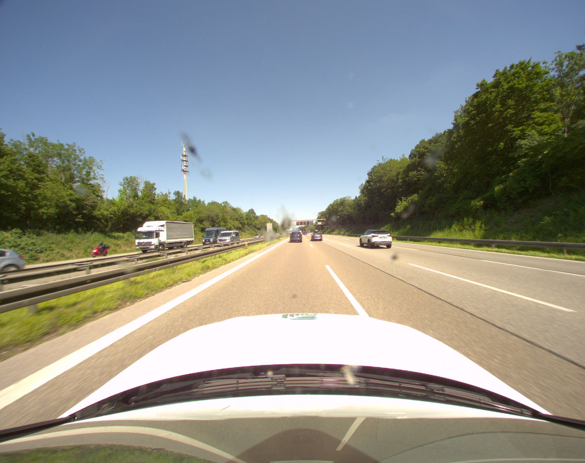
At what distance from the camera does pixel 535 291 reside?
5.16 meters

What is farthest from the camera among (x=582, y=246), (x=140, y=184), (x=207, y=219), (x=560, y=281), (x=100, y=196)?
(x=207, y=219)

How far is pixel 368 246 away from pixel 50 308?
21.1 meters

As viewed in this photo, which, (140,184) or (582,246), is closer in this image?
(582,246)

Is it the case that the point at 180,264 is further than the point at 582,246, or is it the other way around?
the point at 582,246

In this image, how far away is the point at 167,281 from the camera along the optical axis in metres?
6.30

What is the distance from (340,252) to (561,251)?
13172mm

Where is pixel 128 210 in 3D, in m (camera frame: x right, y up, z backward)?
(-28.99, 3.28, -37.69)

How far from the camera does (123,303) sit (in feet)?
15.3

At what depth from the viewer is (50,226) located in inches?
1071

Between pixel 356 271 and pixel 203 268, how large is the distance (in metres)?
6.06

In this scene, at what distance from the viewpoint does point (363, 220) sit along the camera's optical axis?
69154 millimetres

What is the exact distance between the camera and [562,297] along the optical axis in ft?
15.5

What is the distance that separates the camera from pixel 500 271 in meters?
7.68

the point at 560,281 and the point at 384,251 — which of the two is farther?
the point at 384,251

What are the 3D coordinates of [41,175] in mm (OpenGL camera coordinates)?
(-35408, 7500, -30376)

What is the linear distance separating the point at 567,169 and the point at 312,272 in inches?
938

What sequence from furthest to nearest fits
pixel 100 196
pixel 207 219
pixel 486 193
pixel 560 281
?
pixel 207 219, pixel 100 196, pixel 486 193, pixel 560 281

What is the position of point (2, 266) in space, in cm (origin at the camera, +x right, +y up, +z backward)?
(-1289, -159, -960)

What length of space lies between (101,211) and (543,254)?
45.9 m

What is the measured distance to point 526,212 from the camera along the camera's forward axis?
19.7 metres

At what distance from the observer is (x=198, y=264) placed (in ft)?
28.3

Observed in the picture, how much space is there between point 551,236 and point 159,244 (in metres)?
35.8
